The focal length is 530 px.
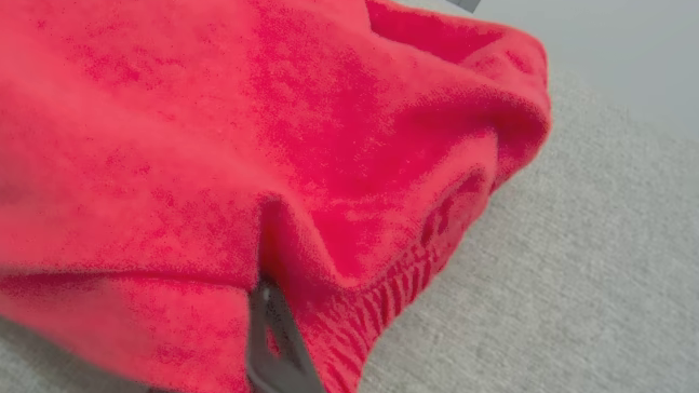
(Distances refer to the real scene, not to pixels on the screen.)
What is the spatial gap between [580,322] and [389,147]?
0.10 m

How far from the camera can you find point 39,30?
0.332 ft

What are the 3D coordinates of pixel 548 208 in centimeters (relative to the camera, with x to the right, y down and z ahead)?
(6.9, 0.5, 21.2)

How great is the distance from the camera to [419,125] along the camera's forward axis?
0.408 ft

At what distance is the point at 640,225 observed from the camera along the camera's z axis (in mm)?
229

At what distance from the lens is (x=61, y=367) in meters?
0.11

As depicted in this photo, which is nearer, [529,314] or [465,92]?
[465,92]

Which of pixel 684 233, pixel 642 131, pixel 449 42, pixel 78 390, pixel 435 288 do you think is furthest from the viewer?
pixel 642 131

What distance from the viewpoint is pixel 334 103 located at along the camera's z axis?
122 mm

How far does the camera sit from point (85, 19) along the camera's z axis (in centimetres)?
10.3

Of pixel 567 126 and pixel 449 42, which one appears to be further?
pixel 567 126

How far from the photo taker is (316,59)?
12.2 cm

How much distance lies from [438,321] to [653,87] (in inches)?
21.49

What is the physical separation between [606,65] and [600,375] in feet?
1.69

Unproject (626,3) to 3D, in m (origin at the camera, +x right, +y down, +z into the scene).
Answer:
(0.250, -0.177, 0.583)

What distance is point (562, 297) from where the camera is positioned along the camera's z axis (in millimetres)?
183

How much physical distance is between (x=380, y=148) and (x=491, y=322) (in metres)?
0.07

